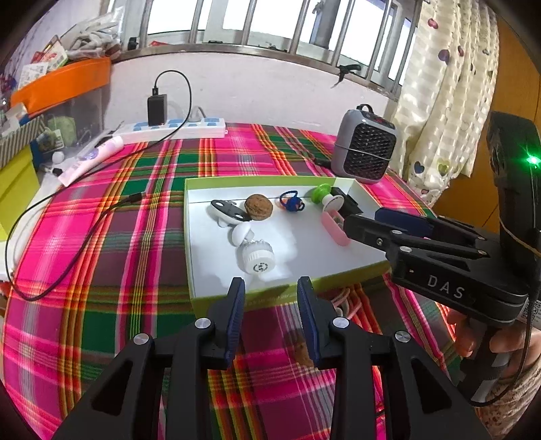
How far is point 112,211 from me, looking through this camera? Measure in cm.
About 20.4 cm
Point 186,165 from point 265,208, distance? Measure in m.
About 0.169 m
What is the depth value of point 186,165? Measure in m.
About 0.299 m
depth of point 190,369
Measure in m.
About 0.053 m
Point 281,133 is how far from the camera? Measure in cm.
About 49.0 cm
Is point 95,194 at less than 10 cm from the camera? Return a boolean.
False
